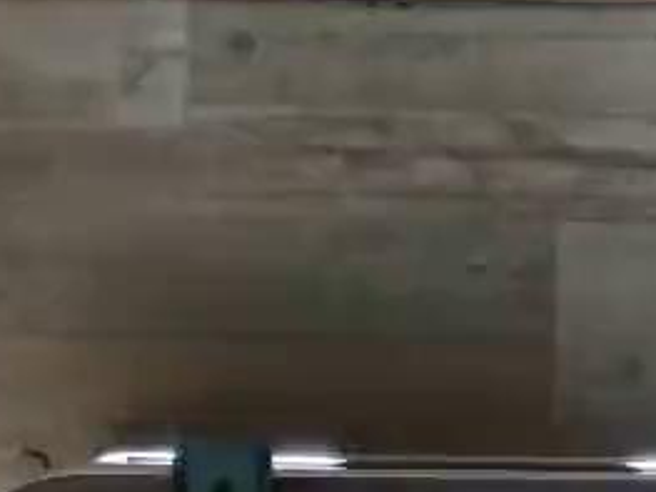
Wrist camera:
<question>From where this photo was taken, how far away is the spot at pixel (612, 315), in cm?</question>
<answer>Approximately 97.6 cm.</answer>
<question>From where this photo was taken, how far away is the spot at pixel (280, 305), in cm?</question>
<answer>Approximately 99.2 cm.</answer>
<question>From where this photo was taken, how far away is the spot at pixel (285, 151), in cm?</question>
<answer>Approximately 99.1 cm.</answer>
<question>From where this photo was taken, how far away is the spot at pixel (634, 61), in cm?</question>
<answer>Approximately 97.3 cm.</answer>
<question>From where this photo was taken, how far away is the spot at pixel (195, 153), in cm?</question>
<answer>Approximately 99.5 cm.</answer>
